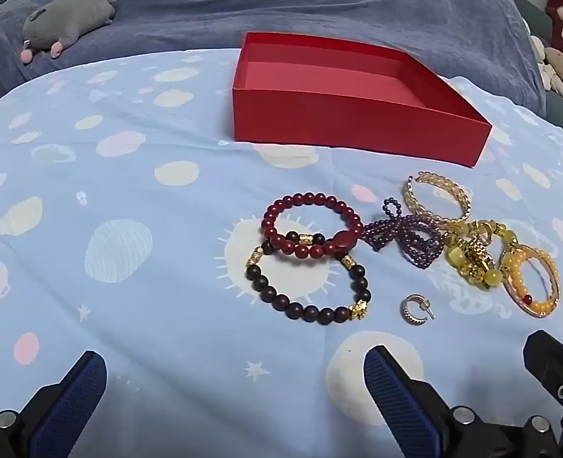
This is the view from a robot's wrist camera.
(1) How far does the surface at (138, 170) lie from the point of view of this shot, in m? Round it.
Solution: approximately 0.23 metres
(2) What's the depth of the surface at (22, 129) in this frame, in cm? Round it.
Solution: approximately 29 centimetres
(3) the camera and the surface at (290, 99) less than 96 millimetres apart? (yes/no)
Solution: no
